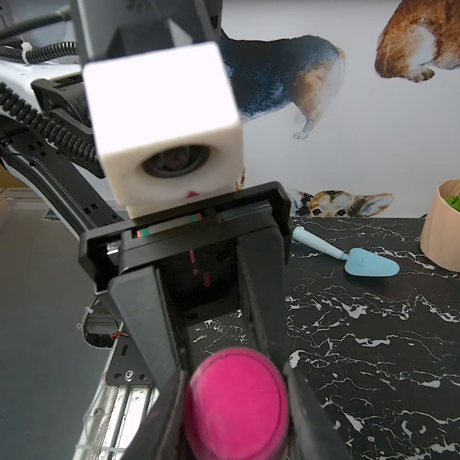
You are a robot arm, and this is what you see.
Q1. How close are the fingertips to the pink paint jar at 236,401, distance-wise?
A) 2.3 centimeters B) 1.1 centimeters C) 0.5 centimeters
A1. A

